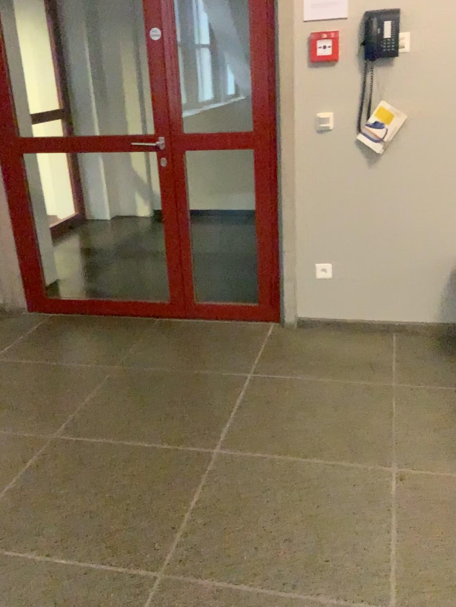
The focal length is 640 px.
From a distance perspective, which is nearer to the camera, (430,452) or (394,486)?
(394,486)

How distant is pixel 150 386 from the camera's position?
3124mm

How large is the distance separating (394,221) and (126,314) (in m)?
1.72

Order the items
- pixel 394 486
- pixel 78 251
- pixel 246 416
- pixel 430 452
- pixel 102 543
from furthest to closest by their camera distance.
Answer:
pixel 78 251 > pixel 246 416 > pixel 430 452 > pixel 394 486 > pixel 102 543

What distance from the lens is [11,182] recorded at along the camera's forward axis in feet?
12.8

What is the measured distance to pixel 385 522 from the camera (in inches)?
83.5

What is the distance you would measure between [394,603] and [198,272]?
2570 mm

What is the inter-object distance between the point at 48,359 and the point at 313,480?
1.75m

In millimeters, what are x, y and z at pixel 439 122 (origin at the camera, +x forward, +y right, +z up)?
(3160, 1036, 890)

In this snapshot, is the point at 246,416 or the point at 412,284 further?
the point at 412,284

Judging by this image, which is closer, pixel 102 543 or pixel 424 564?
pixel 424 564

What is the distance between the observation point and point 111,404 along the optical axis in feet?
9.75

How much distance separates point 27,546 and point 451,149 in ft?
8.53

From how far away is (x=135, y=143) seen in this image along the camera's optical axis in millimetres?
3699

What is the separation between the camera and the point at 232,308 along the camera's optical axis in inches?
153

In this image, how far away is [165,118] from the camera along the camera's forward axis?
3564 millimetres

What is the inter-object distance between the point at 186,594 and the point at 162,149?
2434 mm

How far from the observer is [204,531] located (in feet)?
6.97

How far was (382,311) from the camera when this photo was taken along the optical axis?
3592 mm

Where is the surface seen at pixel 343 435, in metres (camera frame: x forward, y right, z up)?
(2.64, 0.48, -0.54)

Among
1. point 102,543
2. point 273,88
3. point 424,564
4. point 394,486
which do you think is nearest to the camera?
point 424,564

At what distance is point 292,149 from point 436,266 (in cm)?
99

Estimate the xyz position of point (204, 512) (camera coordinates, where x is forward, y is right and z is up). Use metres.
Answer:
(2.21, -0.08, -0.73)
